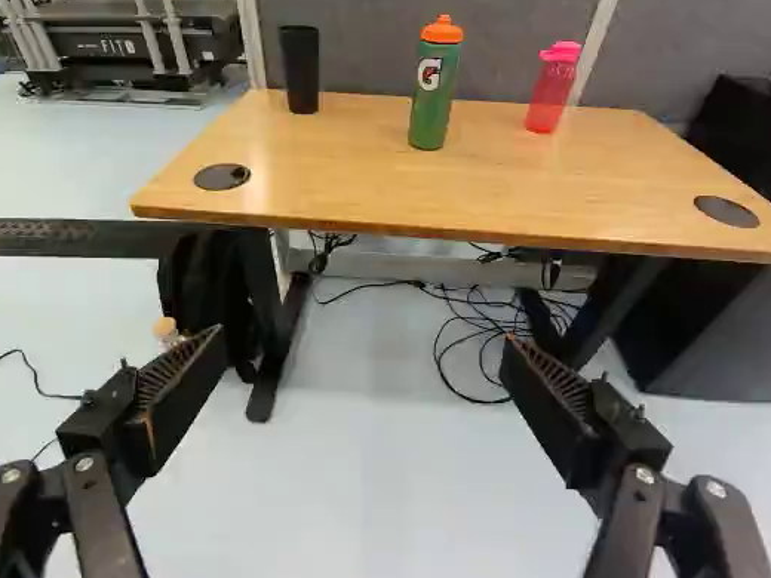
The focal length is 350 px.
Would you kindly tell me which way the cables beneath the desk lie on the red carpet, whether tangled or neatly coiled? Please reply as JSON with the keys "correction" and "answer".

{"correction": "The floor is not a red carpet; it is a pale, smooth floor.", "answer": "The cables lie in a loose tangle."}

Does the green bottle at (432, 105) measure less than 3 centimeters from side to side? Write 1 for yes and 0 for no.

0

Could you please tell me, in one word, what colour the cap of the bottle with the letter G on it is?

Orange

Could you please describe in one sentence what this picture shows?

A two-fingered black gripper faces a wooden-topped desk holding a black cup-like container, a green bottle and a pink bottle, with loose black cables on the pale floor beneath it.

